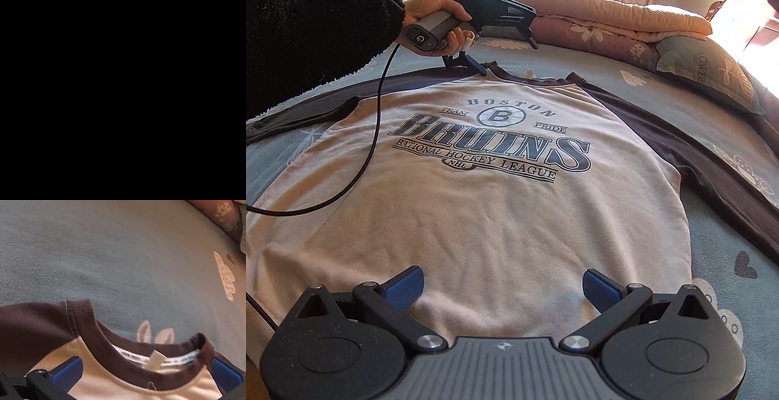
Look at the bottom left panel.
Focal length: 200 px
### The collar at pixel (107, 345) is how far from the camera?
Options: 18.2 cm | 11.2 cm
18.2 cm

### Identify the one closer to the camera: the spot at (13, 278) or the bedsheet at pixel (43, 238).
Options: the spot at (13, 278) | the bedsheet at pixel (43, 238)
the spot at (13, 278)

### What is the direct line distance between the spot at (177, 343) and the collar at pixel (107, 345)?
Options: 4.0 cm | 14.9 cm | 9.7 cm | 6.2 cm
9.7 cm

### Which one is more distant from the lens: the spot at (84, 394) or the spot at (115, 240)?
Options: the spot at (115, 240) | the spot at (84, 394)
the spot at (115, 240)

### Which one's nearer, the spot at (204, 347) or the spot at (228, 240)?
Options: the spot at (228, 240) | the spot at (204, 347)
the spot at (204, 347)

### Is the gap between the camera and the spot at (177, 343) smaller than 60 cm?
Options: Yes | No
Yes

